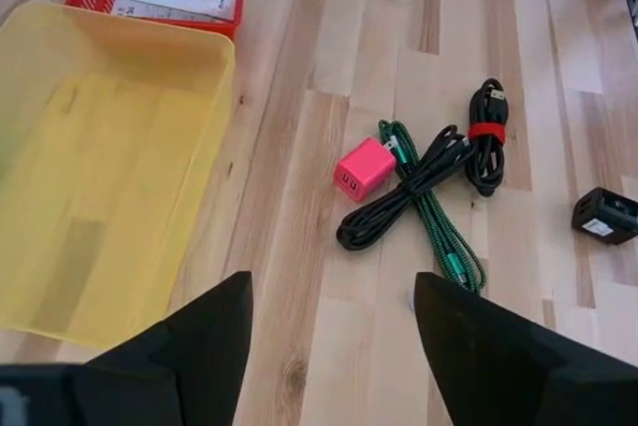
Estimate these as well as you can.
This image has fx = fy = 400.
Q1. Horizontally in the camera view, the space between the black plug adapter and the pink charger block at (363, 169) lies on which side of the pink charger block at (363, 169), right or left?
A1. right

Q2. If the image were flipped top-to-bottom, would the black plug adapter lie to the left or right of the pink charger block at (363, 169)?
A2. right

